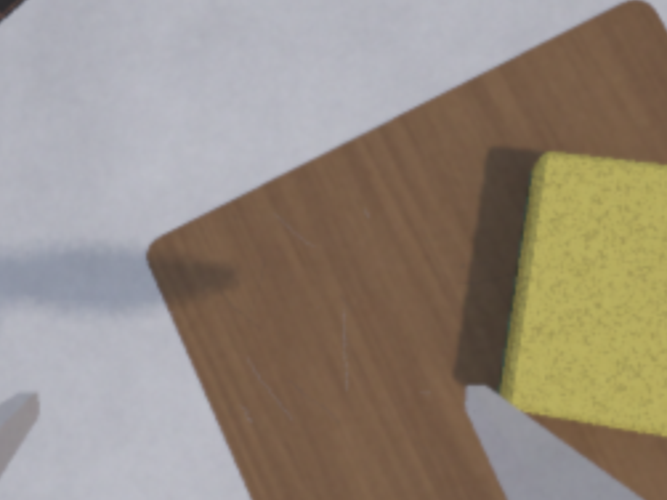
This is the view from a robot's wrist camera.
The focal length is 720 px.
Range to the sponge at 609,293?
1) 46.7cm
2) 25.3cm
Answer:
2
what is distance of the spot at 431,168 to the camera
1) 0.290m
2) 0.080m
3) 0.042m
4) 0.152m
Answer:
1
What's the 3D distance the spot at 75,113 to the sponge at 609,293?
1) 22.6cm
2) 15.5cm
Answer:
1
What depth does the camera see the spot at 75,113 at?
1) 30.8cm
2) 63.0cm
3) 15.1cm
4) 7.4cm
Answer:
1
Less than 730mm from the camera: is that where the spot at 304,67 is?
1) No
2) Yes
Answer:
2
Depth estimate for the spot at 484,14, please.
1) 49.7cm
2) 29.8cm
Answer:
2
